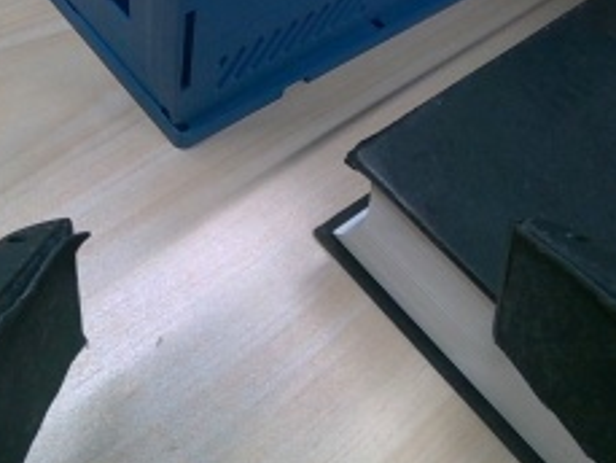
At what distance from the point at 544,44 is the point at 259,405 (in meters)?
0.121

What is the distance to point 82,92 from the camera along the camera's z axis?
166mm

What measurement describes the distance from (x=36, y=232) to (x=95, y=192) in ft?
0.230

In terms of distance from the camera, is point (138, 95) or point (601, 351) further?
point (138, 95)

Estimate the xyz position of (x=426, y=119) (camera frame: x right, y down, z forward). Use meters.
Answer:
(0.027, -0.026, 0.141)

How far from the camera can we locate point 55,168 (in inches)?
6.00

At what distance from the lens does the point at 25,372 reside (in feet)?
0.239

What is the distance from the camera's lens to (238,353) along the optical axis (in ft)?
0.464

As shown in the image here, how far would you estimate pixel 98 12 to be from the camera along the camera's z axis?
0.528 feet

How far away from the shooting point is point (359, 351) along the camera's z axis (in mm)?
150

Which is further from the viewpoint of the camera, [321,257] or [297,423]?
[321,257]

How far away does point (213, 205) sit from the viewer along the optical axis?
0.159 m

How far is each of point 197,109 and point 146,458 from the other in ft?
0.300

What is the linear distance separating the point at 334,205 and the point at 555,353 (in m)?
0.088

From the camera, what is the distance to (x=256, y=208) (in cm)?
16.2

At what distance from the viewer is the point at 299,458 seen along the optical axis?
0.438ft

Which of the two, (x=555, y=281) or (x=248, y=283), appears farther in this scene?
(x=248, y=283)

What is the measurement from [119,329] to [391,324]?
0.069 metres

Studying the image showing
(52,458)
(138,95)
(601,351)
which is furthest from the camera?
(138,95)

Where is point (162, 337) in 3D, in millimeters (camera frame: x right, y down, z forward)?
(-35, 26, 139)

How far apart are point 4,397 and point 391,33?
0.176 m

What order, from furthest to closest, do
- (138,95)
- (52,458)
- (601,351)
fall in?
(138,95) > (52,458) > (601,351)

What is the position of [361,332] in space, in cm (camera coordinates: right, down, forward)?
(1.3, 2.6, 15.2)
